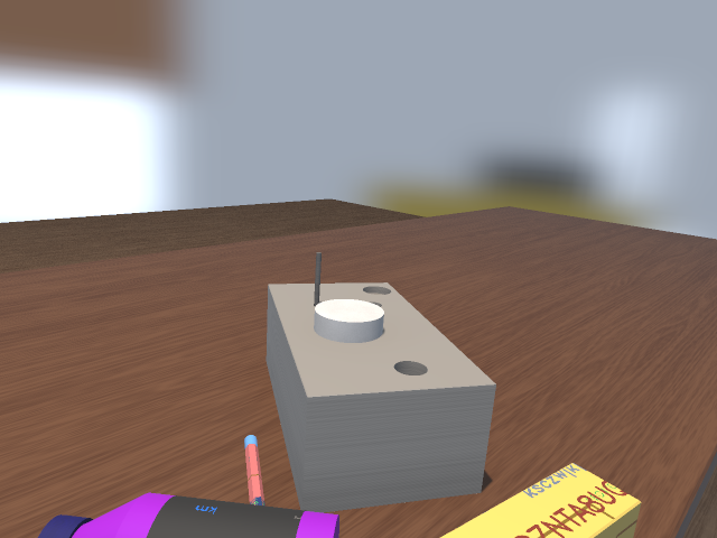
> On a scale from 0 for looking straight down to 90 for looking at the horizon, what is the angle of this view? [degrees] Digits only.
75
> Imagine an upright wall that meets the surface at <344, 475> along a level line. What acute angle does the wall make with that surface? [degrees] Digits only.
0
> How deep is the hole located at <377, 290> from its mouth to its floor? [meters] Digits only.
0.007
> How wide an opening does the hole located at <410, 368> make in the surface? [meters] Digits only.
0.021
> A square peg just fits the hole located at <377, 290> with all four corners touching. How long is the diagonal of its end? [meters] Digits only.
0.026
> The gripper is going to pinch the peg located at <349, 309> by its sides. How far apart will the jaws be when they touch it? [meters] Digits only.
0.050
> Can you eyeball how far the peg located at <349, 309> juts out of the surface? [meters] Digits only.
0.015
